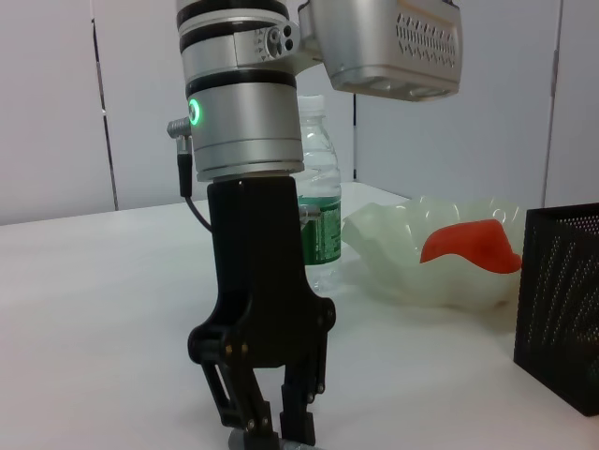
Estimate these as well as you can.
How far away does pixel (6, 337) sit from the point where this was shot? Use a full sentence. Pixel (6, 337) has a depth from the camera of 0.458 meters.
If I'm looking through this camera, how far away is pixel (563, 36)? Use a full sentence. The image puts pixel (563, 36) at a depth of 0.595 meters.
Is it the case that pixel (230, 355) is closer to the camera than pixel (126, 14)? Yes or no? yes
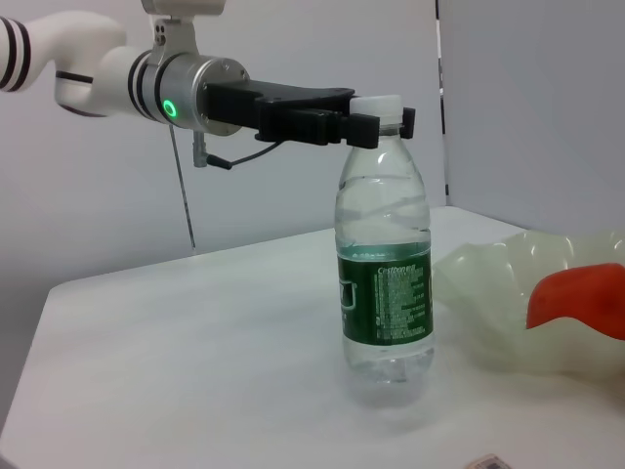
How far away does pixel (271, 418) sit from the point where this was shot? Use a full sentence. Pixel (271, 418) has a depth from the camera of 0.418 meters.
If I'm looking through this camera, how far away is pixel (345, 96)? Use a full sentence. The image puts pixel (345, 96) at a depth of 0.376 meters.
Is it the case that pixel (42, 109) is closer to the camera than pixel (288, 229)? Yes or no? yes
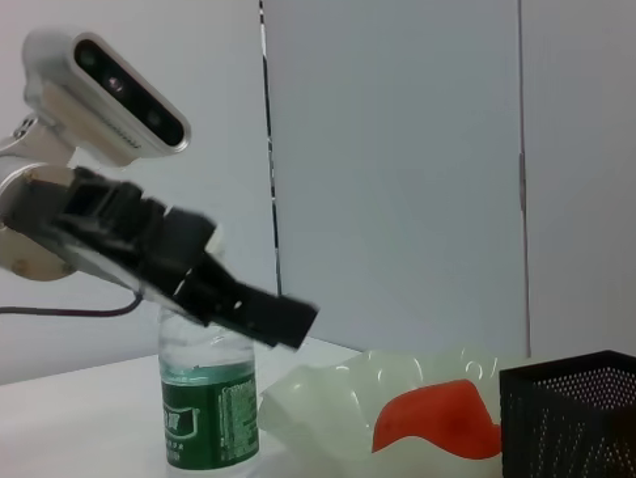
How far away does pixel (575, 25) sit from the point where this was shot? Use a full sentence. Pixel (575, 25) has a depth from the camera of 0.595 meters.
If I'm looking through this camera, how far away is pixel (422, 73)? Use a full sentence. The image puts pixel (422, 73) at a depth of 0.744 meters.
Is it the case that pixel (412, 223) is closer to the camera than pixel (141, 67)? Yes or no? yes
